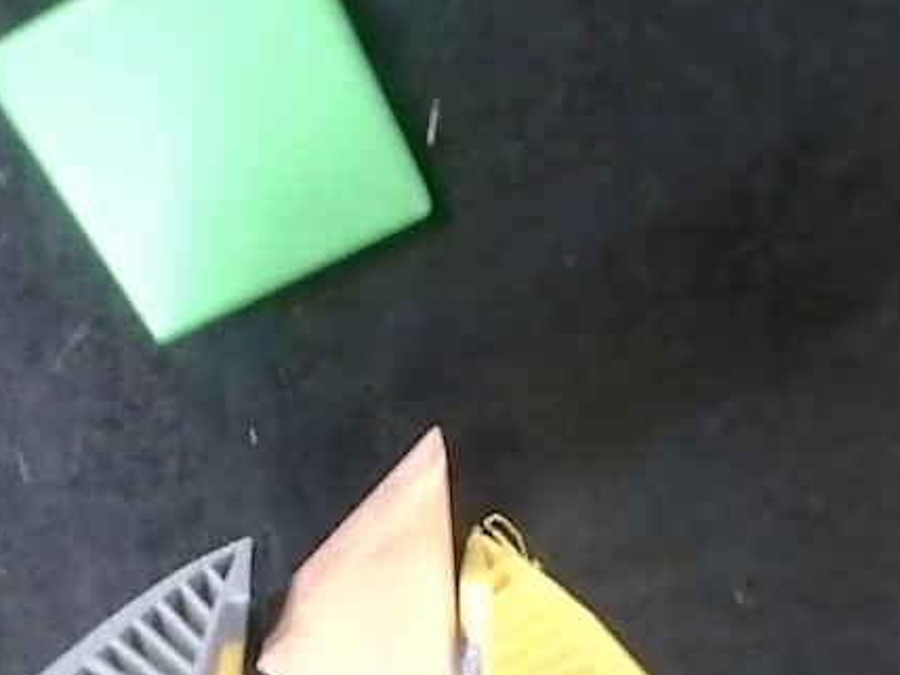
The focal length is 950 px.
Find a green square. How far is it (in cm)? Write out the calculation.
Position in the image: (194, 99)
Opposite edges: (59, 193), (360, 47)
Size in the image = sqrt((360 - 59)^2 + (193 - 47)^2) = 335 px
Real size: about 3.8 cm
Distance = focal length * real size / size in the image = 950 * 3.8 / 335 = 10.8 cm
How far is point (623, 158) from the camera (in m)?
0.112
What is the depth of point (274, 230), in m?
0.111
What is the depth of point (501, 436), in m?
0.127
